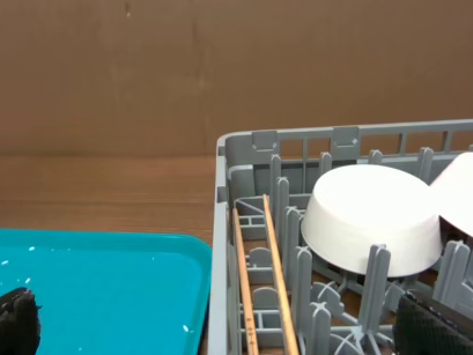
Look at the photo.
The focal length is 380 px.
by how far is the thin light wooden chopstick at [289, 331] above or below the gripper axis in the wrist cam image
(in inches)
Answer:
5.5 in down
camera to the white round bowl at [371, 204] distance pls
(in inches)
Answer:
11.7 in
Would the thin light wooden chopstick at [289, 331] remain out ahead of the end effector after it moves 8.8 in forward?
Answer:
no
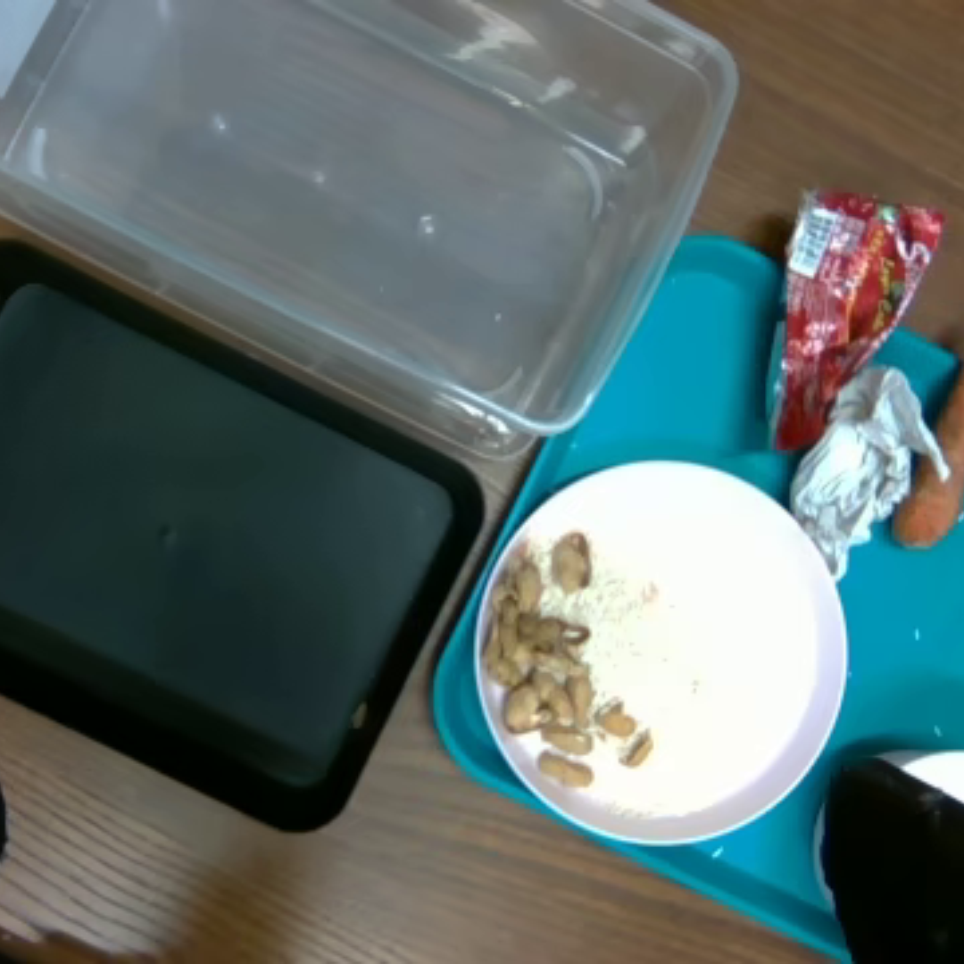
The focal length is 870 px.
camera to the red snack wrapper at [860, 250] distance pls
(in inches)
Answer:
16.8 in
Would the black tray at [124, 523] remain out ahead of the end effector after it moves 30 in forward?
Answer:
no
